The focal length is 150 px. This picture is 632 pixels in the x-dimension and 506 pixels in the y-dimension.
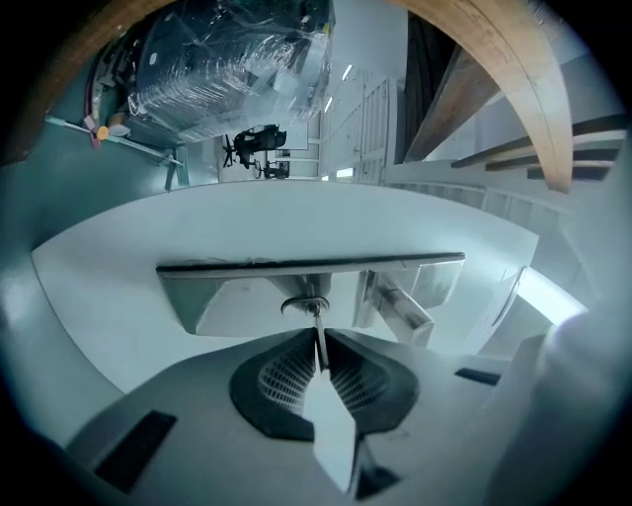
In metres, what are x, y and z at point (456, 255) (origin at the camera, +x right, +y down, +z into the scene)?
(0.146, 0.002, 0.124)

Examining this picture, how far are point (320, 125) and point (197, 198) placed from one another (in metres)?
5.665

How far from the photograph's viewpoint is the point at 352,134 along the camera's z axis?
2.893 m

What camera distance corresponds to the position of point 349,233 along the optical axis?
92 mm

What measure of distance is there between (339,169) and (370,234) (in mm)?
4188

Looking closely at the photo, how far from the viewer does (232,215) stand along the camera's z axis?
76 millimetres

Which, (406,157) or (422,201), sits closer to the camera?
(422,201)

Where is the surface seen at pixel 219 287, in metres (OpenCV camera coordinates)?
(-0.066, 0.023, 0.089)

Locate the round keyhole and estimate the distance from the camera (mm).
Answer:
(306, 304), 112 mm

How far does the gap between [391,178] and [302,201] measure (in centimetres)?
235.1

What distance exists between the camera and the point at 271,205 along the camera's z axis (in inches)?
3.07

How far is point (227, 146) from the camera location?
203.0 centimetres

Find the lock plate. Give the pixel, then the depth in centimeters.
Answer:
(236,296), 9.4 centimeters

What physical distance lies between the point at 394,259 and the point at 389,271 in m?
0.011

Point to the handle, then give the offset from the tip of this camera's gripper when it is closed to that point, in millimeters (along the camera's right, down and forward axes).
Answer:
[401, 308], offset (63, -6, 3)

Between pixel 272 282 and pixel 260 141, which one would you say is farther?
pixel 260 141

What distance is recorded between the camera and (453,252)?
4.80 inches

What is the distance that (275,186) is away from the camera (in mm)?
75

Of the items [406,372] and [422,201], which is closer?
[406,372]

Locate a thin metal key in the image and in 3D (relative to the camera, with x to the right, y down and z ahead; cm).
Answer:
[321,339], at (0.2, 5.8, 9.3)

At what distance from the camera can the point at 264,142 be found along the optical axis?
2.215 meters
